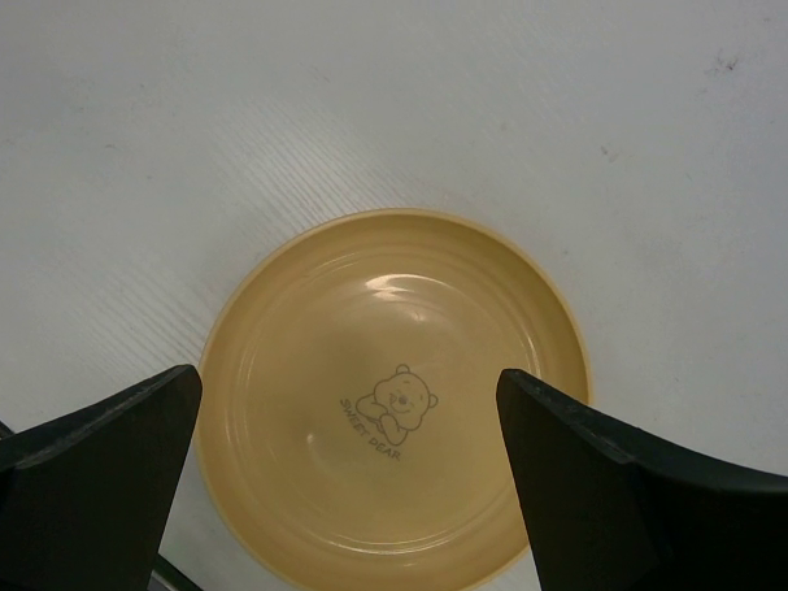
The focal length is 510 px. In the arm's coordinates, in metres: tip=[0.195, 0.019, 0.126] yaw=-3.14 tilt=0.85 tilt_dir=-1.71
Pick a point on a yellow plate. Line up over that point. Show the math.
Yellow plate: pixel (353, 461)
Going straight down, the gripper lands at: (322, 343)
Offset right in the picture ≈ 0.016 m
Offset up in the picture ≈ -0.063 m
Picture right, in the arm's axes = (cos(yaw), sin(yaw)) = (cos(-3.14), sin(-3.14)) = (-1.000, -0.002)
Picture up, in the arm's axes = (-sin(yaw), cos(yaw)) = (0.002, -1.000)
Move = offset right × picture right + offset up × picture up = 0.016 × (-1.000, -0.002) + (-0.063) × (0.002, -1.000) = (-0.016, 0.063) m
New position = tip + move = (0.195, 0.019) + (-0.016, 0.063) = (0.179, 0.082) m
Length of the move = √((-0.016)² + 0.063²) = 0.065 m
Lined up before the move (within 0.02 m)? 0.065 ≥ 0.02, so no
